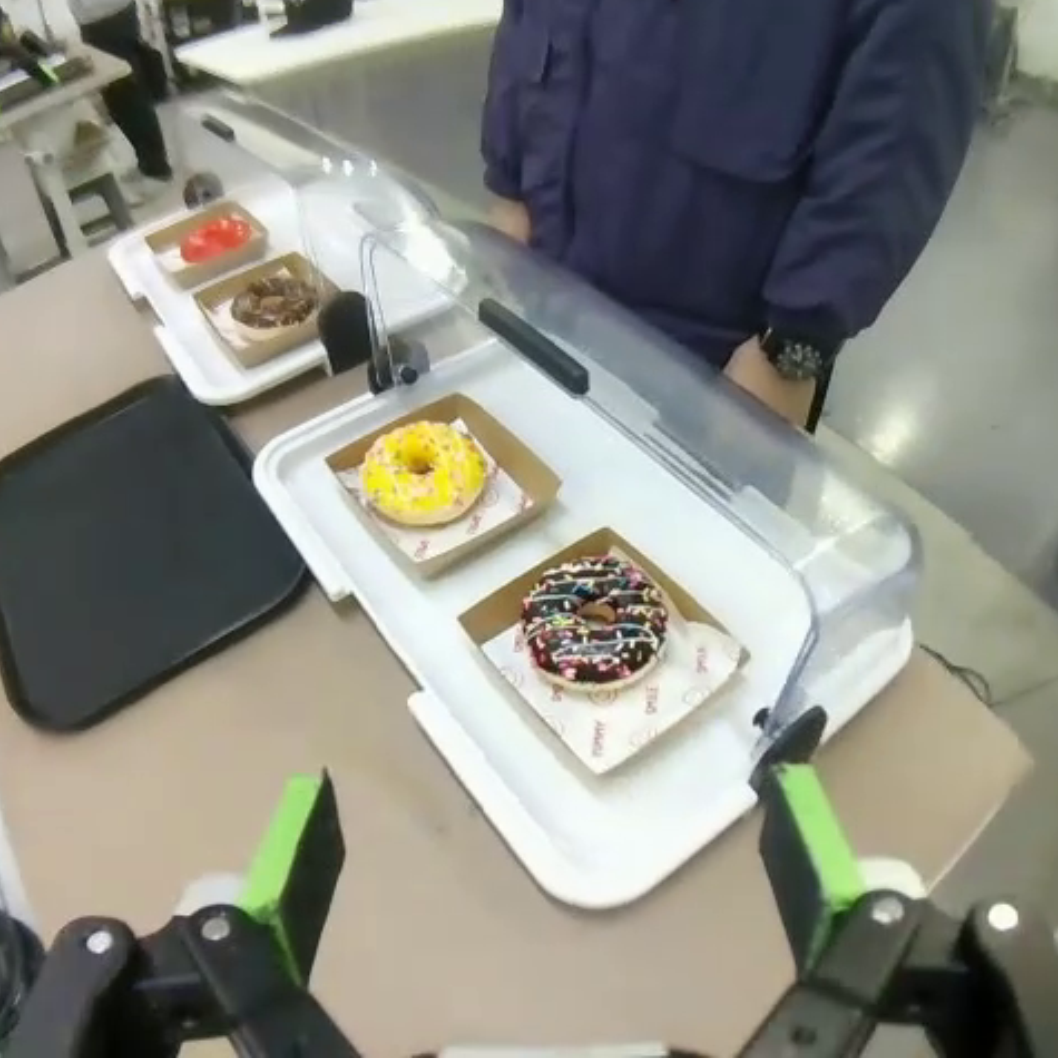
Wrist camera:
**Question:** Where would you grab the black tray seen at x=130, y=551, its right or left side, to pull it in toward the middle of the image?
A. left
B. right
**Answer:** B

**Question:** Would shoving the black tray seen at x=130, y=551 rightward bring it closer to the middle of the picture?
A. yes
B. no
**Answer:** A

